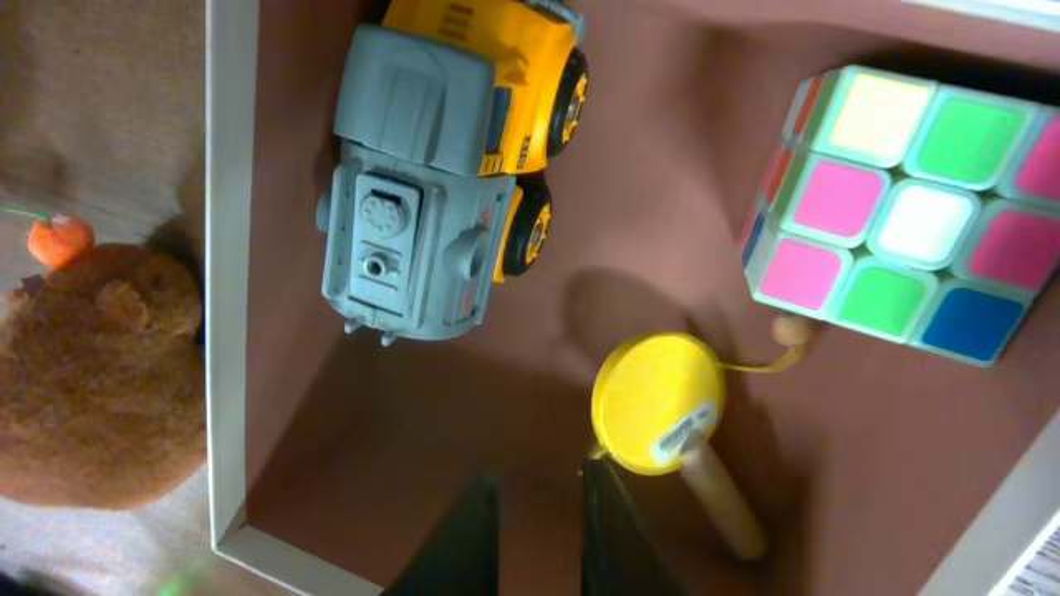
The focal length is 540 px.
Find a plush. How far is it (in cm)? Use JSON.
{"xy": [101, 350], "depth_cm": 21.6}
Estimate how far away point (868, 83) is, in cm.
11.5
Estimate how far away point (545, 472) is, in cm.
23.8
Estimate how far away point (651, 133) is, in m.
0.183
